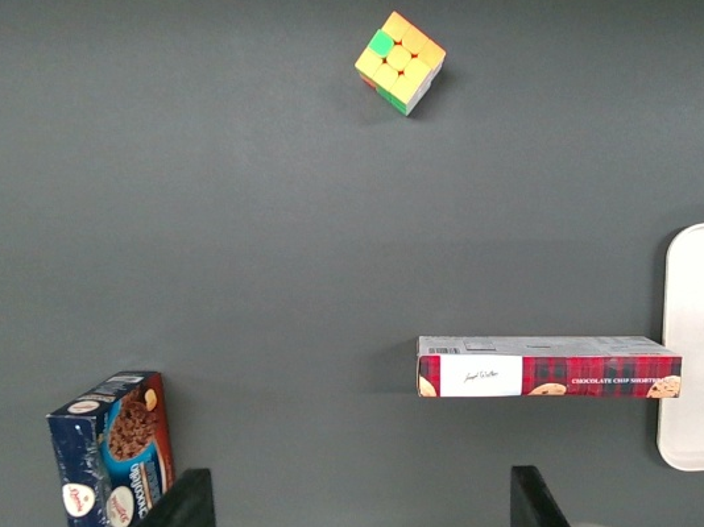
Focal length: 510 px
the blue-and-brown cookie box at 110,453 L/R of the fingertips: left
the blue-and-brown cookie box at 110,453 forward distance from tips along the tool axis (inches): 10.6
